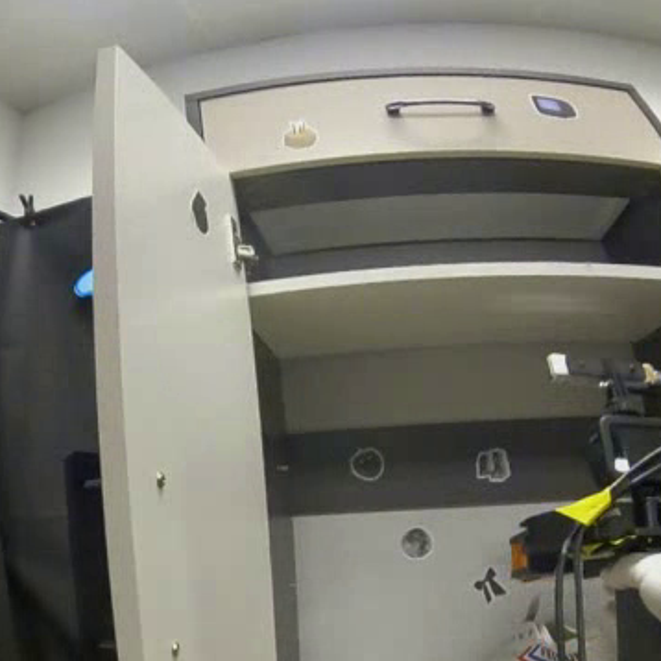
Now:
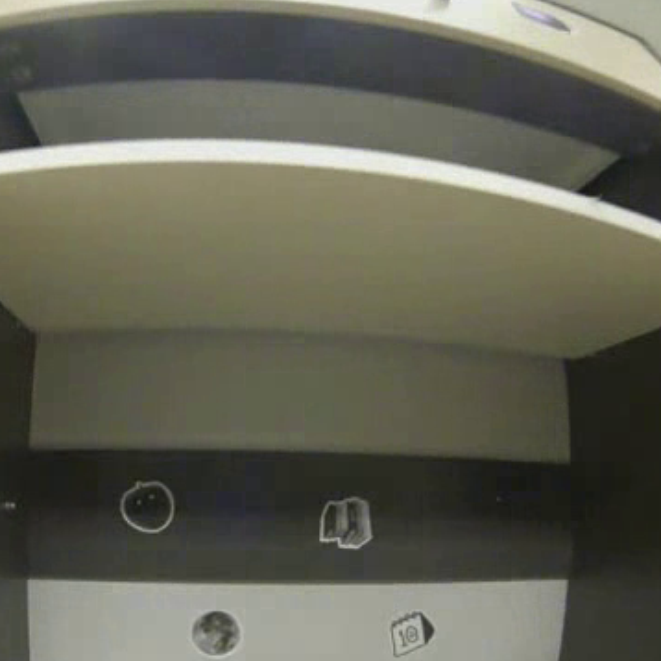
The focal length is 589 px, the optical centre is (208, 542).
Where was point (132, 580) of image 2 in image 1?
[360, 512]
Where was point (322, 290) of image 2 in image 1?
[459, 315]
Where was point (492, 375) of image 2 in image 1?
[579, 356]
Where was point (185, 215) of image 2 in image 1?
[381, 285]
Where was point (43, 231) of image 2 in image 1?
[298, 297]
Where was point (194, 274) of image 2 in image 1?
[382, 313]
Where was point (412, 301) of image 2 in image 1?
[516, 316]
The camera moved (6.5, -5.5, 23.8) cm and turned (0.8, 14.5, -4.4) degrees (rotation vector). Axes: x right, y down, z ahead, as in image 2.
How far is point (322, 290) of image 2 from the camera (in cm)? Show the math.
Match in image 1: (459, 315)
Lens distortion: too large to triangulate
Depth by eye ≈ 36.6 cm
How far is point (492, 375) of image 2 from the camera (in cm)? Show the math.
Match in image 1: (579, 356)
Lens distortion: too large to triangulate
Depth by eye ≈ 46.6 cm
